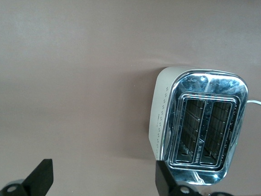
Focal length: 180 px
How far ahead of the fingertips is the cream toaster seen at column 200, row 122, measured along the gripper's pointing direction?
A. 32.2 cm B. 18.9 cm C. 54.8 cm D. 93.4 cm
B.
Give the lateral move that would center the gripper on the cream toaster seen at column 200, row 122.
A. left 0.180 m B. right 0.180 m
B.
